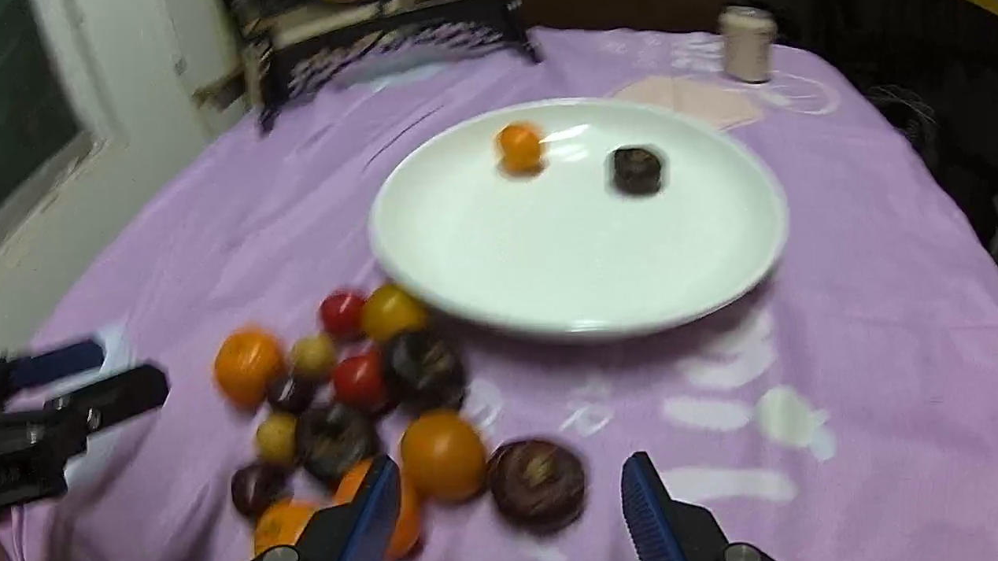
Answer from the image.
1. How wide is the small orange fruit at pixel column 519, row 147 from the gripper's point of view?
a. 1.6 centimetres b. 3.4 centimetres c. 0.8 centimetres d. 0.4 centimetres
b. 3.4 centimetres
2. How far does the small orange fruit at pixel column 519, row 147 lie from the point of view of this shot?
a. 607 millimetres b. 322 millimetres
b. 322 millimetres
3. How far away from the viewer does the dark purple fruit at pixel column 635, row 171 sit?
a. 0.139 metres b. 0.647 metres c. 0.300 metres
c. 0.300 metres
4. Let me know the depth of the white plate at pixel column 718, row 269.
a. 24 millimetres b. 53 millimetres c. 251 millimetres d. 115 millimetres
c. 251 millimetres
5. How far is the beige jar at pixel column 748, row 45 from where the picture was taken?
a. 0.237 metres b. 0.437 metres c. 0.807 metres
b. 0.437 metres
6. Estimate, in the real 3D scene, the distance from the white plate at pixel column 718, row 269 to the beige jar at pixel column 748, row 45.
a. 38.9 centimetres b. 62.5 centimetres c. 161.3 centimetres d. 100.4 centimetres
a. 38.9 centimetres
